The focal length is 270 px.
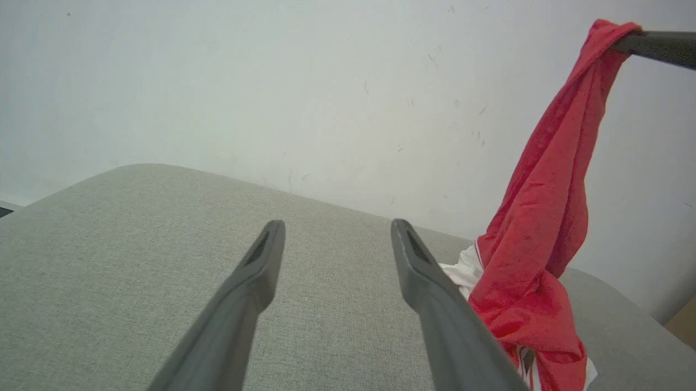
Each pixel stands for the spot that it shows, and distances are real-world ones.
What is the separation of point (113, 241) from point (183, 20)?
1.631 feet

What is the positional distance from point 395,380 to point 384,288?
108 mm

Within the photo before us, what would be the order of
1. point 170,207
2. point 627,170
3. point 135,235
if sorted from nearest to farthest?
point 135,235 → point 170,207 → point 627,170

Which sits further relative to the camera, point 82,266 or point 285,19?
point 285,19

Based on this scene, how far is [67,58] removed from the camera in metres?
0.58

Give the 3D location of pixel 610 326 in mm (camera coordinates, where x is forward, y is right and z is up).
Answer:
(394, 413, -205)

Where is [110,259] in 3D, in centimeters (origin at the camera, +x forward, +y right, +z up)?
(26.4, -23.9, -6.4)

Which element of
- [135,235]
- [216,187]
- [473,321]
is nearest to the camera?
[473,321]

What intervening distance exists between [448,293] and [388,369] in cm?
21.1

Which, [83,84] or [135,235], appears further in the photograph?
[83,84]

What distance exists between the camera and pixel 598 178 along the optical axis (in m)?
0.66

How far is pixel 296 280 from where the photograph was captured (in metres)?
0.30

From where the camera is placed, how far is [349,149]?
2.140 feet

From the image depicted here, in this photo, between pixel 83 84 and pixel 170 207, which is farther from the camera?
pixel 83 84

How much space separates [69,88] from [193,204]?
1.786 ft

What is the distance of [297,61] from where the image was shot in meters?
0.58

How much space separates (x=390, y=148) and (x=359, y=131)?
84 millimetres

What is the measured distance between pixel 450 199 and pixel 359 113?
31.6cm

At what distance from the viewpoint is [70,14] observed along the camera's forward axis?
549mm

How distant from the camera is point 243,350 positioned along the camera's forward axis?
0.07 meters

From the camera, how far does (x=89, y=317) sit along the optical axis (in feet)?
0.69

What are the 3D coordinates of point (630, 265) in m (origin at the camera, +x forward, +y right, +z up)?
(0.758, 0.847, -0.207)

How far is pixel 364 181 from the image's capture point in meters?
0.68
